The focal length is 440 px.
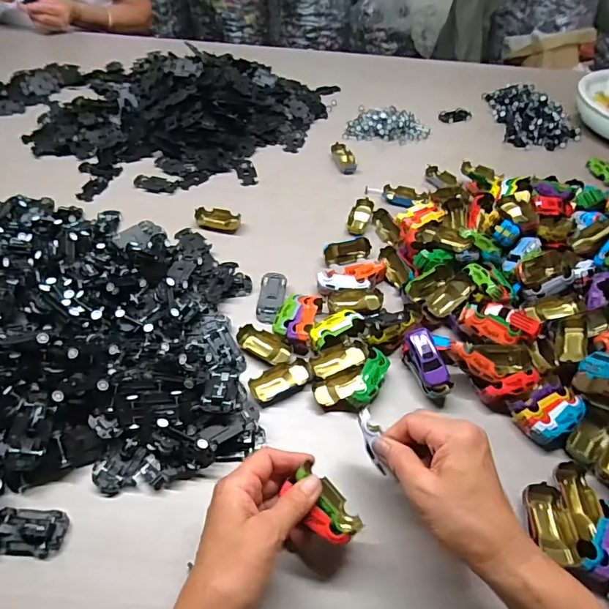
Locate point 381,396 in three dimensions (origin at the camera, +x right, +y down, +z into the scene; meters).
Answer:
(0.081, 0.096, 0.457)

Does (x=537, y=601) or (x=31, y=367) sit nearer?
(x=537, y=601)

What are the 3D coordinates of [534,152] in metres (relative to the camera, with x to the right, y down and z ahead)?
(0.405, -0.267, 0.770)

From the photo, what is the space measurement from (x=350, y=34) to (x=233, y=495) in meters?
2.175

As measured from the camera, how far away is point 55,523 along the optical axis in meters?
0.360

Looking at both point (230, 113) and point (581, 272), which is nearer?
point (581, 272)

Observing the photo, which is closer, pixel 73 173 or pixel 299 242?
pixel 299 242

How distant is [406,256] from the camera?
55.2 centimetres

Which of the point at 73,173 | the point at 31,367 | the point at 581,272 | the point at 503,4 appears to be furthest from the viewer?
the point at 503,4

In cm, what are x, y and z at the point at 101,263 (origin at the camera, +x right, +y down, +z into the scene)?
(-22.1, -4.5, 47.8)

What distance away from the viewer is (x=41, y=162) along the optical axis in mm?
688

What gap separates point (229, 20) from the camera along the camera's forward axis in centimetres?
201.6

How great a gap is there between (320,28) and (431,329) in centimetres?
195.1

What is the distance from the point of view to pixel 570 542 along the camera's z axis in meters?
0.348

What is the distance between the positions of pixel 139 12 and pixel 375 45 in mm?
1149

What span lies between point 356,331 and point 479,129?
548 millimetres

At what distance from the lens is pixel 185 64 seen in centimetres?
71.1

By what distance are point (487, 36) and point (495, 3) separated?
26.4 centimetres

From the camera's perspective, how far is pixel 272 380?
460mm

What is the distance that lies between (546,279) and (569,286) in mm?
29

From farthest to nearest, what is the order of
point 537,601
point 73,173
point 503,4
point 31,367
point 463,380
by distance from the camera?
point 503,4 → point 73,173 → point 463,380 → point 31,367 → point 537,601

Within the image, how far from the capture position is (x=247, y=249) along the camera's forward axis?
0.582 m

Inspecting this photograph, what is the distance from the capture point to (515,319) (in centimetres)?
48.6
